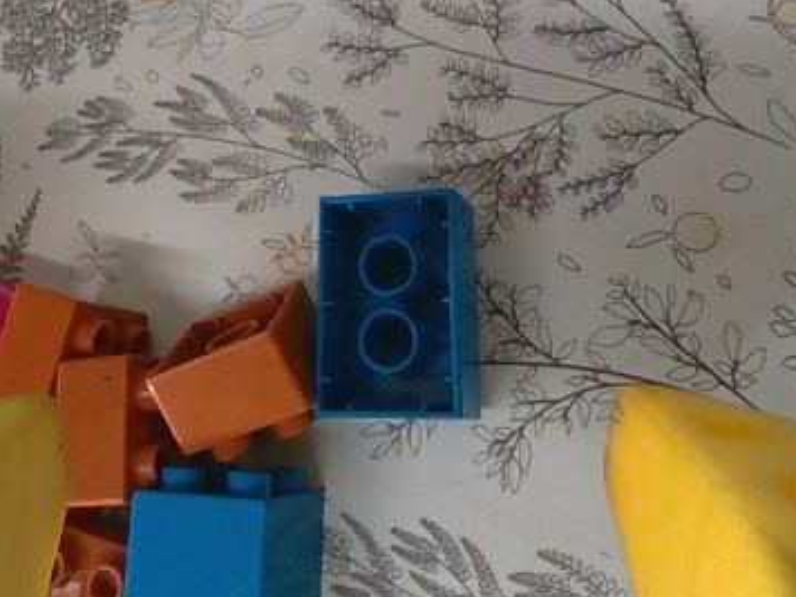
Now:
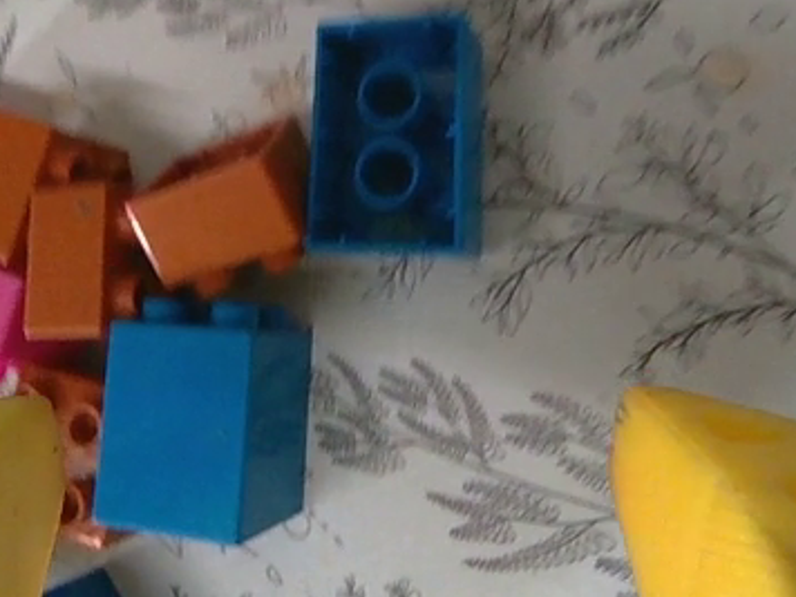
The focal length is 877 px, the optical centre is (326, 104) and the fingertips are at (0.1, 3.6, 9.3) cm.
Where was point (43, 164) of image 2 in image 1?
[68, 337]
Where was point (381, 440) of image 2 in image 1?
out of view
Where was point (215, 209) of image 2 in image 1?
[229, 380]
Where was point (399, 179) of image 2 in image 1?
[400, 347]
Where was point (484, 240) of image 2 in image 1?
[483, 398]
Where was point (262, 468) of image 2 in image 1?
out of view
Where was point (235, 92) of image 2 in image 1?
[246, 257]
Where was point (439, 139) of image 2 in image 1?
[436, 306]
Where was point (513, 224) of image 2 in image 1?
[510, 381]
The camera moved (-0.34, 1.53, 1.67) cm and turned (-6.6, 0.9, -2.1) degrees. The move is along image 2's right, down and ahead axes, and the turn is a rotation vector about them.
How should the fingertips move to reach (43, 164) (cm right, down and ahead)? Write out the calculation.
In image 1: (68, 337)
Lens distortion: small
With the camera's turn undone = (68, 337) rotated by (6.6, -0.9, 2.1) degrees = (53, 223)
Shift in y = 223 - 164 = 59 px
Pixels from centre = 223 - 104 = 119 px
Depth = (focal length * move down - pixels from centre * move ahead) / shift = (877 * 1.53 - 119 * 1.67) / 59 = (1341.81 - 198.73) / 59 = 1143.08 / 59 = 19.4 cm
Right of the camera = (x - centre x) * depth / focal length = (43 - 326) * 19.4 / 877 = -6.3 cm
Down from the camera = (y - centre y) * depth / focal length = (164 - 104) * 19.4 / 877 = 1.3 cm
From the fingertips = (right, down, depth) - fingertips = (-6.3, 1.3, 19.4) - (0.1, 3.6, 9.3) = (-6.4, -2.3, 10.1) cm
Would the fingertips close on that exact spot? no
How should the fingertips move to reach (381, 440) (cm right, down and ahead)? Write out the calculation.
In image 1: out of view, so can't triangulate
Depth by eye ~ 18.3 cm
Right of the camera = (x - centre x) * depth / focal length = (381 - 326) * 18.3 / 877 = 1.1 cm
Down from the camera = (y - centre y) * depth / focal length = (440 - 104) * 18.3 / 877 = 7.0 cm
From the fingertips = (right, down, depth) - fingertips = (1.1, 7.0, 18.3) - (0.1, 3.6, 9.3) = (1.0, 3.4, 9.0) cm
Would the fingertips close on that exact spot? no
